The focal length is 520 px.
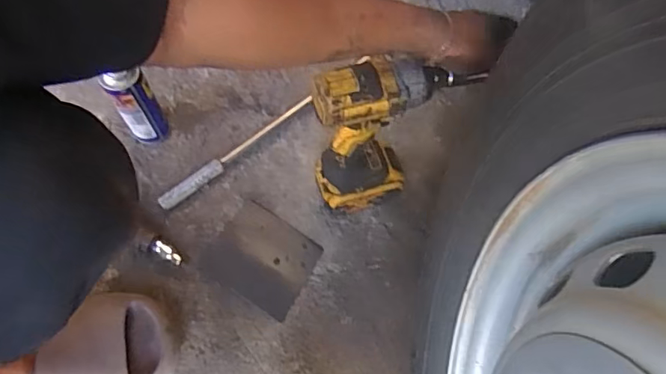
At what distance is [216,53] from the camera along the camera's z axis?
1.265 feet

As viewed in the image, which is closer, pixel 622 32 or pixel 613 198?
pixel 622 32

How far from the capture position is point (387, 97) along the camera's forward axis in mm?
525

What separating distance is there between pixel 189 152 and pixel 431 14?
428 millimetres

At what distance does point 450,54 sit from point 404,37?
0.191 feet

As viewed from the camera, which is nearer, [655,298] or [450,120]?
[655,298]

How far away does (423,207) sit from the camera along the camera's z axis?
28.48 inches

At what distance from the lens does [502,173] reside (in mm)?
342

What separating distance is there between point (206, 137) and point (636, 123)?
2.087 ft

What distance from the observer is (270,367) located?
0.639 m

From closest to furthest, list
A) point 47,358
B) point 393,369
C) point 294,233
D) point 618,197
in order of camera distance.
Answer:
1. point 618,197
2. point 47,358
3. point 393,369
4. point 294,233

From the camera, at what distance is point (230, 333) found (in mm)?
652

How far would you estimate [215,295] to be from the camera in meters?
0.669

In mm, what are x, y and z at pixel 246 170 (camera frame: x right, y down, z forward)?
(-125, -23, 744)

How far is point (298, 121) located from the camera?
77.8 centimetres

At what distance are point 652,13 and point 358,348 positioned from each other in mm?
544

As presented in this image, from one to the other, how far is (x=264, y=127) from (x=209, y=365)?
1.121ft

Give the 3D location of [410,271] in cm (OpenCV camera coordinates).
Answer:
(10.4, 11.4, 68.9)

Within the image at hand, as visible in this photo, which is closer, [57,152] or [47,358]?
[57,152]

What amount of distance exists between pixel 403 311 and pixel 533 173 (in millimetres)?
402

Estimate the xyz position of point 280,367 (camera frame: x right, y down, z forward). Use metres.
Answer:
(-0.065, 0.225, 0.640)

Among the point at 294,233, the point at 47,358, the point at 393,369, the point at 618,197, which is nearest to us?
the point at 618,197

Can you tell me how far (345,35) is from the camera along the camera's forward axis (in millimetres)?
422
